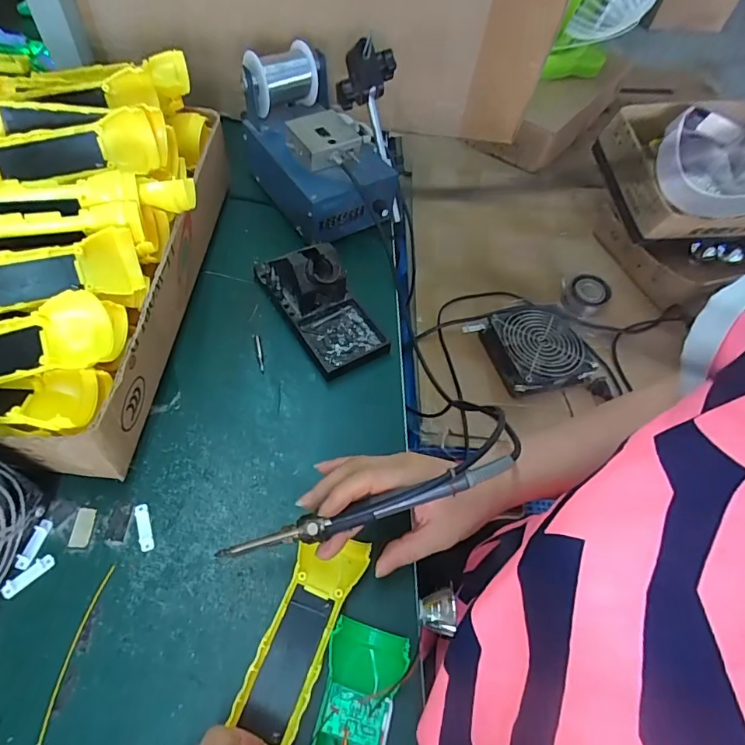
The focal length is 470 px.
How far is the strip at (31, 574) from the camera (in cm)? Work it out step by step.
Endpoints: (1, 596), (53, 557)
True size ~ 4.8 cm
Size in the image = sqrt((53 - 1)**2 + (596 - 557)**2) = 65 px
Distance from the camera = focal length * true size / size in the image = 470 * 4.8 / 65 = 34.7 cm
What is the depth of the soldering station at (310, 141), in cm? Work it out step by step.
Endpoints: (306, 42), (308, 243)
True size ~ 23.4 cm
Size in the image = sqrt((308 - 306)**2 + (243 - 42)**2) = 201 px
Distance from the camera = focal length * true size / size in the image = 470 * 23.4 / 201 = 54.7 cm
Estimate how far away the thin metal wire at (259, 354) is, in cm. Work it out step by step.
Endpoints: (256, 335), (262, 373)
True size ~ 3.9 cm
Size in the image = sqrt((262 - 256)**2 + (373 - 335)**2) = 38 px
Distance from the camera = focal length * true size / size in the image = 470 * 3.9 / 38 = 48.2 cm
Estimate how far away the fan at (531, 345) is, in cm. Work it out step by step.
Endpoints: (515, 306), (559, 389)
True size ~ 13.4 cm
Size in the image = sqrt((559 - 515)**2 + (389 - 306)**2) = 94 px
Distance from the camera = focal length * true size / size in the image = 470 * 13.4 / 94 = 67.0 cm
